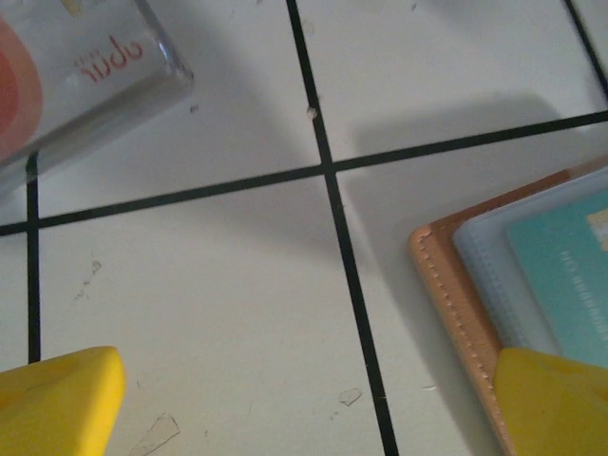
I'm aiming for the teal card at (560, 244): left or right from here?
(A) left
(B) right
B
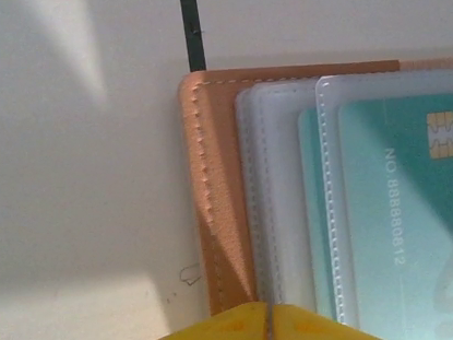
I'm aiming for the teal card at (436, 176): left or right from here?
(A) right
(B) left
A
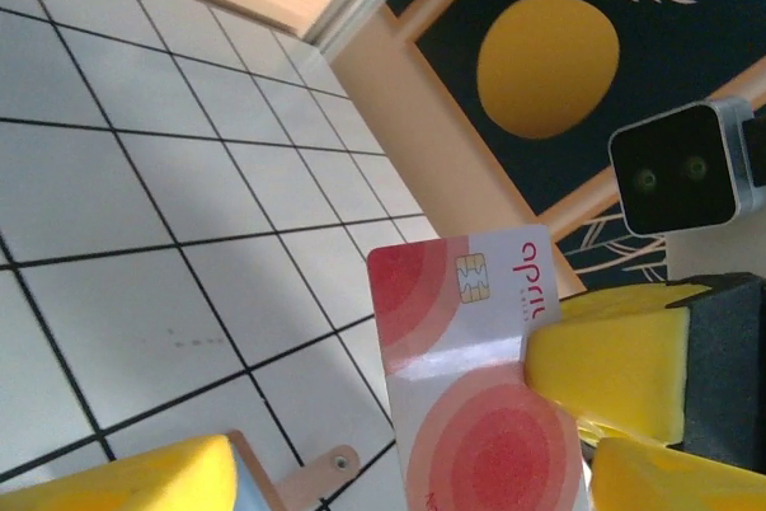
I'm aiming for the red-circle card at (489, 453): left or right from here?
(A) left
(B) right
B
